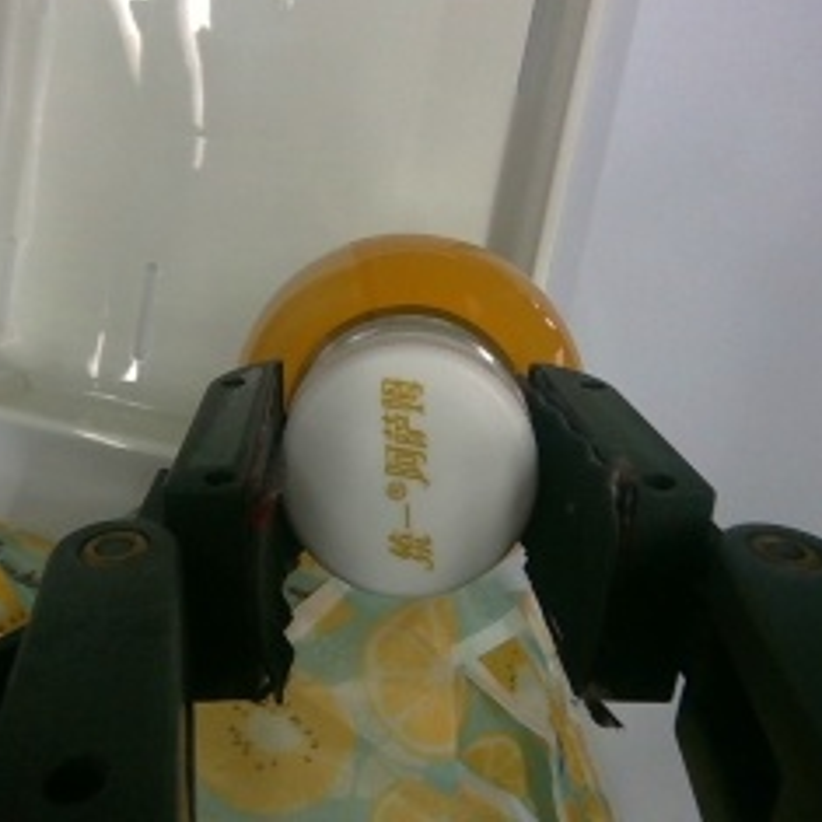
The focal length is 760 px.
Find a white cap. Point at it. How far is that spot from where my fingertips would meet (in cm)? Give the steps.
Where the fingertips would meet: at (400, 453), depth ≈ 11.4 cm
White cap: at (411, 445), depth ≈ 9.2 cm
Ahead = object depth − fingertip depth = 9.2 − 11.4 = -2.2 cm
Right of the fingertips ≈ -0.1 cm
Down from the fingertips ≈ -0.2 cm
Distance = √(ahead² + right² + down²) = √((-2.2)² + (-0.1)² + (-0.2)²) = 2.2 cm
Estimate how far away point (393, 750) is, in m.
0.221
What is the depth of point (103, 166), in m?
0.276
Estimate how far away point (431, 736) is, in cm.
22.0
